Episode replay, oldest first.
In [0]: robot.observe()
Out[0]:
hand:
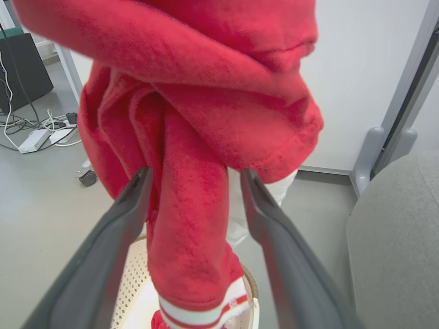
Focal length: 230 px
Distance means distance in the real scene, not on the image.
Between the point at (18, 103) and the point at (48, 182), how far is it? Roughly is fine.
approx. 1088 millimetres
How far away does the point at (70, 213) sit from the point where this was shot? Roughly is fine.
approx. 733 millimetres
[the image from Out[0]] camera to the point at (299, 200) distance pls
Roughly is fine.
approx. 765 millimetres
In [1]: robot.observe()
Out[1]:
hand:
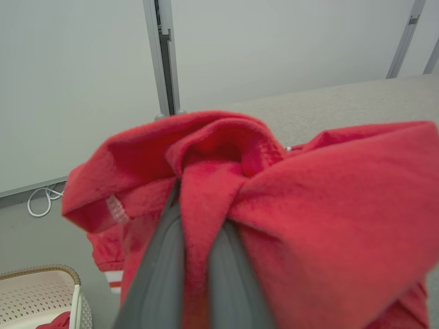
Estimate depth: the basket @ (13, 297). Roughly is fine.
approx. 420 millimetres
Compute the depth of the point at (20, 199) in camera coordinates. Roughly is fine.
approx. 762 millimetres
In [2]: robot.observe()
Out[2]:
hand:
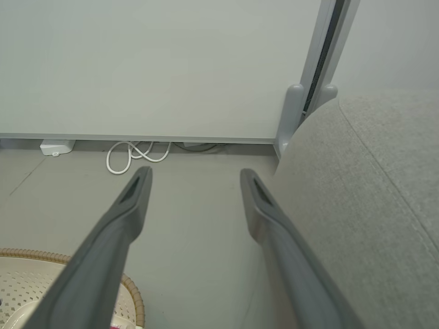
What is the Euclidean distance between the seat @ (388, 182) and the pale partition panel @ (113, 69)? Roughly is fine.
approx. 571 millimetres
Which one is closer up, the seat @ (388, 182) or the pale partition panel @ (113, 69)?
the seat
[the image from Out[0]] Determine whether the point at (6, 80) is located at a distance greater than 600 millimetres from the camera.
yes
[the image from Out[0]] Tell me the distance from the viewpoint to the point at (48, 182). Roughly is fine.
approx. 861 millimetres
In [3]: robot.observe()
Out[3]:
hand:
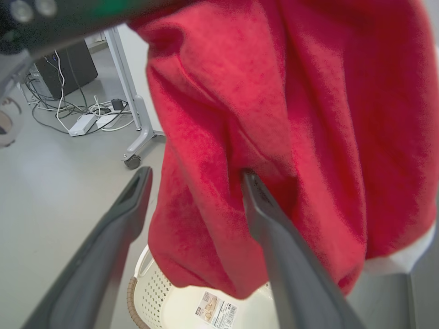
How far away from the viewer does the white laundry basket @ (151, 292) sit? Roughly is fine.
approx. 447 millimetres
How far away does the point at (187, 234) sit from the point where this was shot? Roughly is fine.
approx. 127 millimetres
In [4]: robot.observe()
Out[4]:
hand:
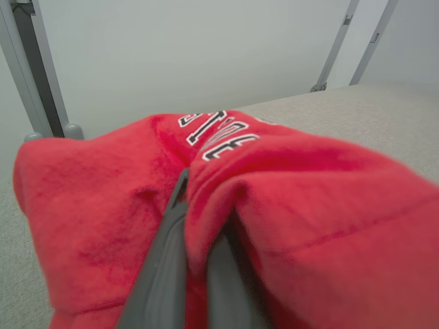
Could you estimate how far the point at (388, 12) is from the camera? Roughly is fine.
approx. 837 millimetres
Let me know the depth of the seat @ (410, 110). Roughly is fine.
approx. 495 millimetres
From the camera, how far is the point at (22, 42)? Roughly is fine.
approx. 358 millimetres
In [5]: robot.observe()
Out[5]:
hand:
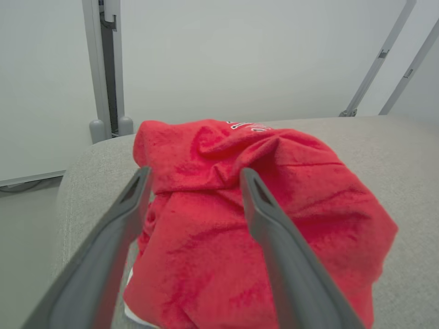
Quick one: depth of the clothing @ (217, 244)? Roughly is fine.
approx. 152 millimetres
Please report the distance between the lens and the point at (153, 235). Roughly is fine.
approx. 156 millimetres
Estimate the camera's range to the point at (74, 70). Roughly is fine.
approx. 496 millimetres
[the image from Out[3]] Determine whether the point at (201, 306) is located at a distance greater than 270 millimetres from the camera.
yes
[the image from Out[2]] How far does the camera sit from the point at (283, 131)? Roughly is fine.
approx. 643 millimetres
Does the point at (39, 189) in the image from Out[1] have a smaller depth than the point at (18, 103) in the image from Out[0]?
yes
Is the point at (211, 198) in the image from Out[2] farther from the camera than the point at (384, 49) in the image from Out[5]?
no
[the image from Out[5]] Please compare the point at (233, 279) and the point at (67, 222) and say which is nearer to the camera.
the point at (233, 279)
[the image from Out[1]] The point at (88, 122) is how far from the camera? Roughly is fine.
approx. 689 millimetres
